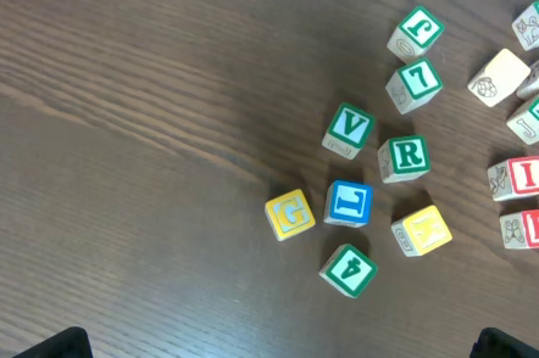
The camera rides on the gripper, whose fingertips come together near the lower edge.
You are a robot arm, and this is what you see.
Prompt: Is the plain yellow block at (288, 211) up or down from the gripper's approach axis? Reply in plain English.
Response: Go down.

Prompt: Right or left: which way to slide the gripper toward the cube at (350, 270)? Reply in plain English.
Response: My answer: right.

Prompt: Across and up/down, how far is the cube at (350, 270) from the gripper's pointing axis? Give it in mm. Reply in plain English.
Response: It's 54 millimeters right and 97 millimeters down in the gripper's frame.

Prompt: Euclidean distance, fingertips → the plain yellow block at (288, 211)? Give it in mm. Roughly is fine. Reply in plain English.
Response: Approximately 208 millimeters.

